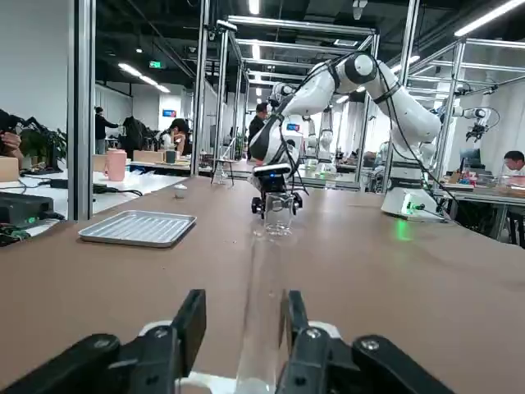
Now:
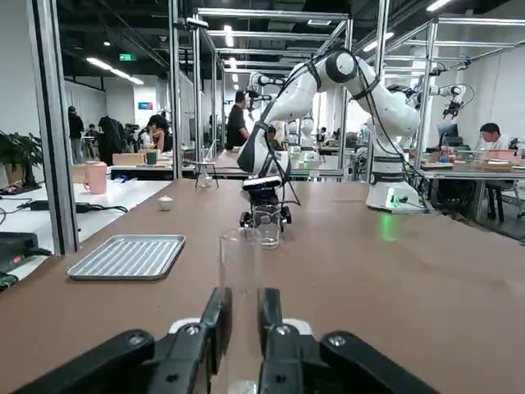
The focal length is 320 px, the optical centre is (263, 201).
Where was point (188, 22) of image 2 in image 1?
[218, 24]
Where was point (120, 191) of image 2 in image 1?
[137, 181]
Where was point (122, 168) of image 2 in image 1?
[141, 164]
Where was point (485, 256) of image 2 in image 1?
[505, 261]
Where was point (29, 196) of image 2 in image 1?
[51, 177]
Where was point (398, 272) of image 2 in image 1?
[411, 265]
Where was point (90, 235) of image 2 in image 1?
[104, 210]
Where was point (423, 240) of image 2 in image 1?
[439, 243]
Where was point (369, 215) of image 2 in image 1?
[384, 219]
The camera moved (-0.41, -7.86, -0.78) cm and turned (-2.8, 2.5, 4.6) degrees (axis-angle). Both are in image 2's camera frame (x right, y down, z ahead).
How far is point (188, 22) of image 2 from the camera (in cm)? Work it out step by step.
In image 1: (218, 24)
Lens distortion: small
With the camera's turn undone = (218, 24) rotated by (2.8, -2.5, -4.6) degrees = (187, 6)
Parallax in y = 6 - 22 = -16 px
Pixels from centre = 6 - 201 = -195 px
Depth = (focal length * move down - pixels from centre * move ahead) / parallax = (320 * (-7.86) - (-195) * (-0.78)) / (-16) = (-2515.2 - 152.1) / (-16) = -2667.3 / (-16) = 166.7 cm
